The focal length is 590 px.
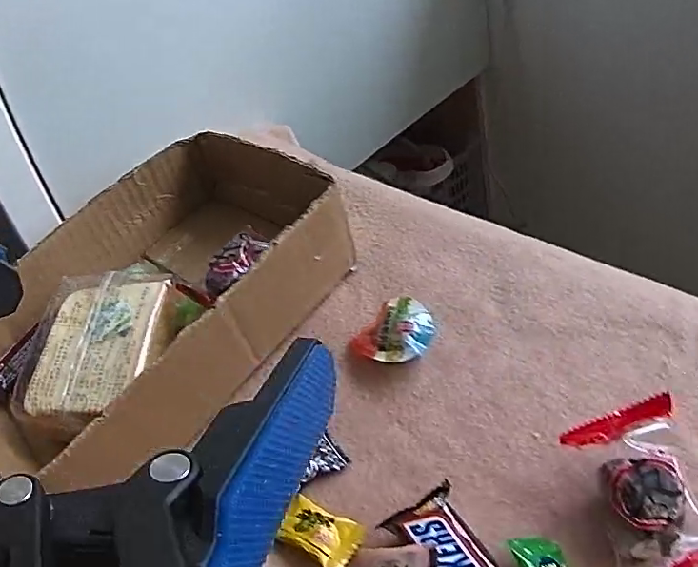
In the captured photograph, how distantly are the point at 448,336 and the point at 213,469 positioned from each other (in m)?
0.249

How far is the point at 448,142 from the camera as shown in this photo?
898 mm

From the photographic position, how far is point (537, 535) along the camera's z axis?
23.3 cm

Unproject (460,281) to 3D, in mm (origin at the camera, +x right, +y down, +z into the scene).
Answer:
(66, -1, 347)

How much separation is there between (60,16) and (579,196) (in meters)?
0.750

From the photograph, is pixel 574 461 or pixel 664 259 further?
pixel 664 259

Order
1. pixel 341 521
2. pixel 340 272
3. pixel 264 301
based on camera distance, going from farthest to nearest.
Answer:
pixel 340 272 > pixel 264 301 > pixel 341 521

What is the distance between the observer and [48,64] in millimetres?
394

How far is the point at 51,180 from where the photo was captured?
436mm

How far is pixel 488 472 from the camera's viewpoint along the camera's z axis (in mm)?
261

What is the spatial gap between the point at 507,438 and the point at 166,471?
219 millimetres

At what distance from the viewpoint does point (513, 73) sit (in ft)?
2.591

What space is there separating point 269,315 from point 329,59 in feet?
1.222

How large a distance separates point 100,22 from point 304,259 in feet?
0.887

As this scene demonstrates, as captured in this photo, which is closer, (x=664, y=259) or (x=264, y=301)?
(x=264, y=301)

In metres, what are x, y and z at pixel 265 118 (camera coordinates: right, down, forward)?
(-0.089, -0.162, 0.577)

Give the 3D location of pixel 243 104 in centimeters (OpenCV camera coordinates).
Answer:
(-10.8, -16.8, 54.8)

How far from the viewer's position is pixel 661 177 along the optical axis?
27.88 inches

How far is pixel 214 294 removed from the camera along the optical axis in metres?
0.344

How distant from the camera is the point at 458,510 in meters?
0.253

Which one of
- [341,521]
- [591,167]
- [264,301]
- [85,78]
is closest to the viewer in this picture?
[341,521]

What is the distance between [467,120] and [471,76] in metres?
0.101

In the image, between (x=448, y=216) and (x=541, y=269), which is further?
(x=448, y=216)
